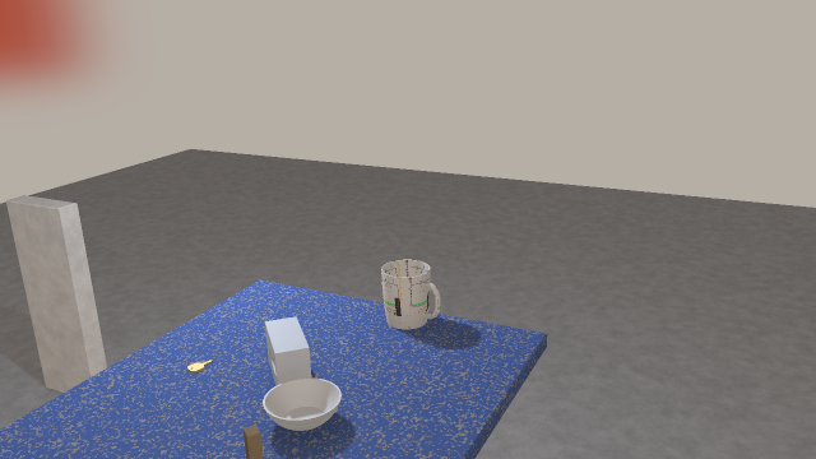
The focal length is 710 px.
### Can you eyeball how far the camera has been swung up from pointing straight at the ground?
about 71°

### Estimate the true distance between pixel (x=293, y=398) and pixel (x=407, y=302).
about 0.301 m

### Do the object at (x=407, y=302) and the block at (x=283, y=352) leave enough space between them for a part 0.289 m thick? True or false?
false

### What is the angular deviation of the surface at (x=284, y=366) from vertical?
about 0°

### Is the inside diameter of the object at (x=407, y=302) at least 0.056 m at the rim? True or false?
true

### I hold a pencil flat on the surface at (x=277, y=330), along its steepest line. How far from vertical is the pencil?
about 90°

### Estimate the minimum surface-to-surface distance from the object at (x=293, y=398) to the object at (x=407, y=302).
about 0.257 m

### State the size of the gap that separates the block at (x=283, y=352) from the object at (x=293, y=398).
about 0.022 m

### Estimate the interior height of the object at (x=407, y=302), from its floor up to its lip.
about 0.103 m

